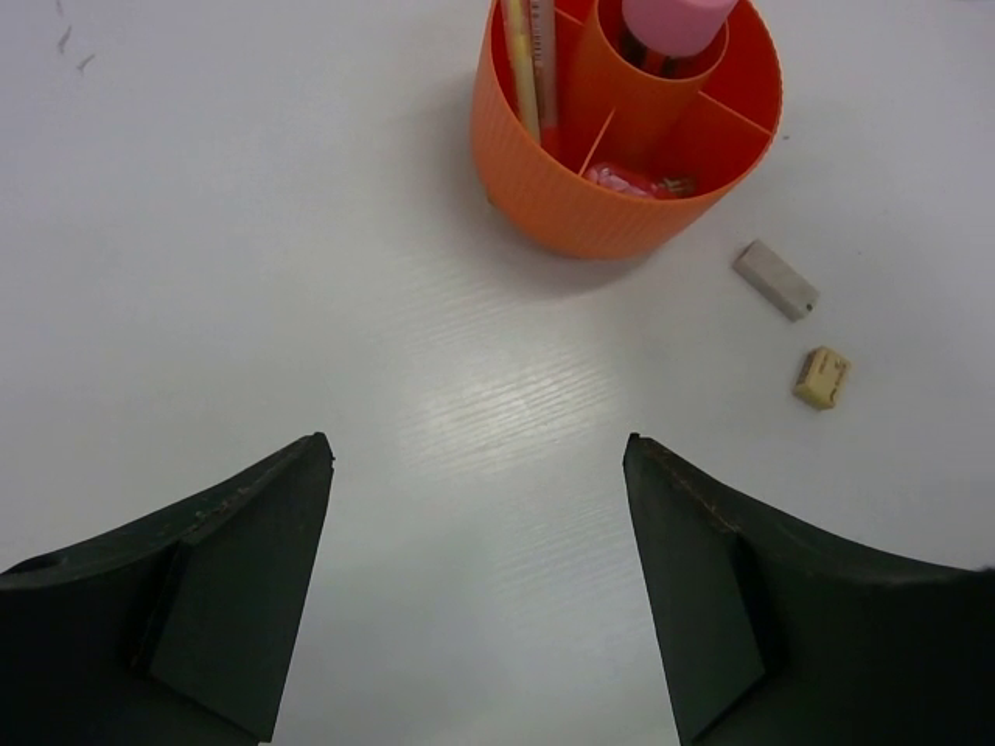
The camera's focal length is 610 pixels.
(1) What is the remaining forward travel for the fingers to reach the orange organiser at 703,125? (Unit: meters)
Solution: 0.207 meters
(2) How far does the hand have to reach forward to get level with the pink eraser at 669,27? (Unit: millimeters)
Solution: 181 millimeters
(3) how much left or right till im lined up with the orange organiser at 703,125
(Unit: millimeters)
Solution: Right by 109 millimeters
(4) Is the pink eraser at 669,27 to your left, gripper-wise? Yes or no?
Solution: No
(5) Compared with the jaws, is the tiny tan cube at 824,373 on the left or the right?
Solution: Right
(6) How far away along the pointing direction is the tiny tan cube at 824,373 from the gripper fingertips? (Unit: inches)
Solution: 6.0 inches
